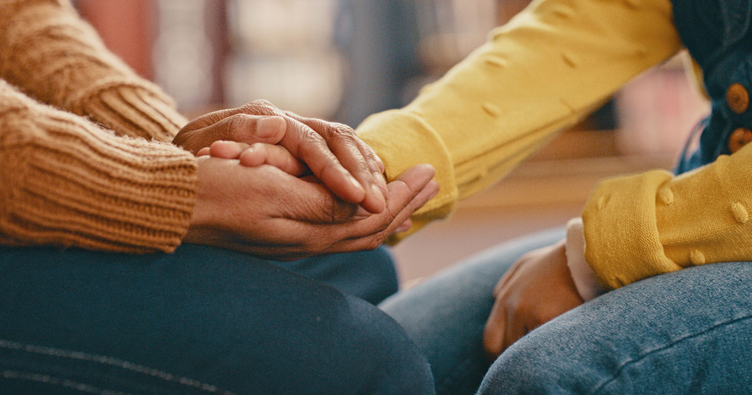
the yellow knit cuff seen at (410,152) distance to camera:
562 millimetres
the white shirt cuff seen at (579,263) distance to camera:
543 millimetres
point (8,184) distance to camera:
417 millimetres
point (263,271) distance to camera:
465 millimetres
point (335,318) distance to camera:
457 millimetres
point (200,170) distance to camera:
458 millimetres
